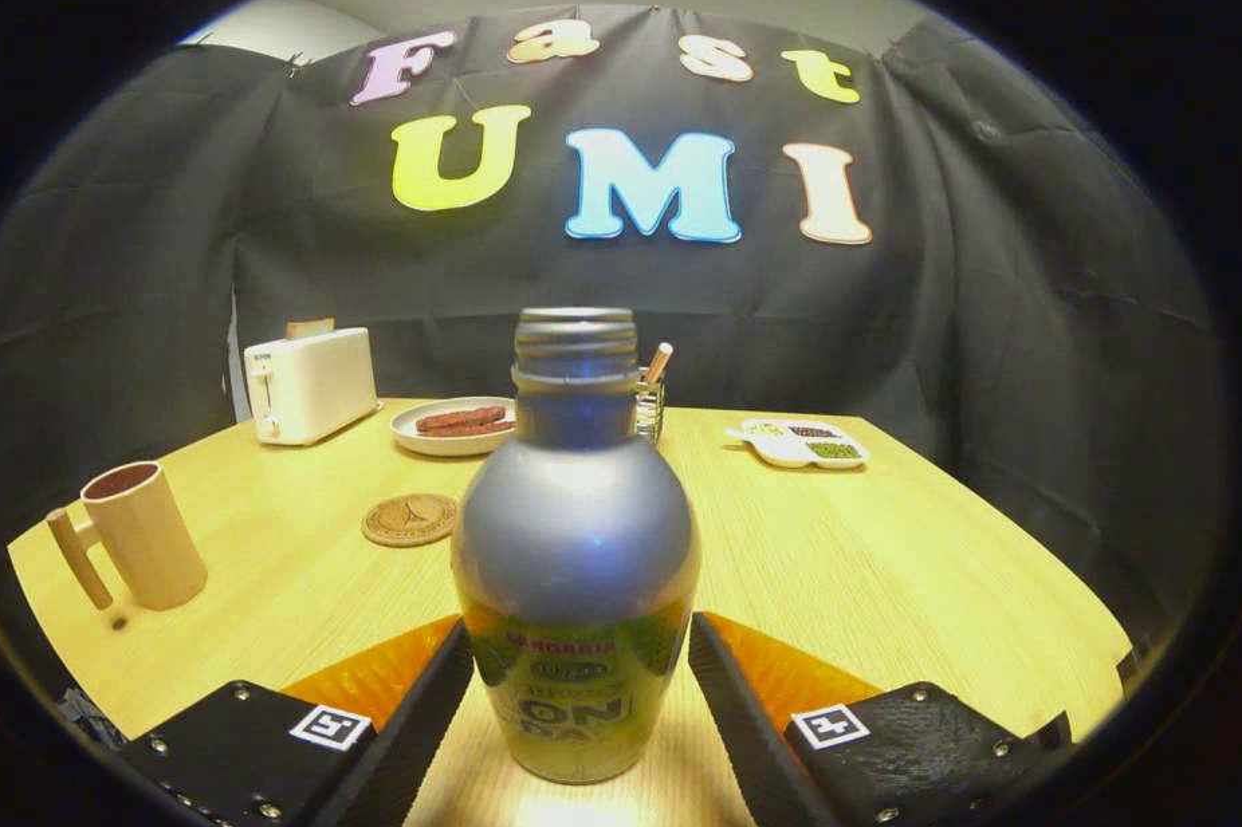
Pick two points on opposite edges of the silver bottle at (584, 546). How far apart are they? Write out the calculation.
Real size ≈ 5.6 cm
Endpoints: (454, 546), (699, 546)
Size in pixels = 699 - 454 = 245 px
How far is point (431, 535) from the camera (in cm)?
31.4
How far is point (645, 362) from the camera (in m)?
0.775
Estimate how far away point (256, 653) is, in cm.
18.5
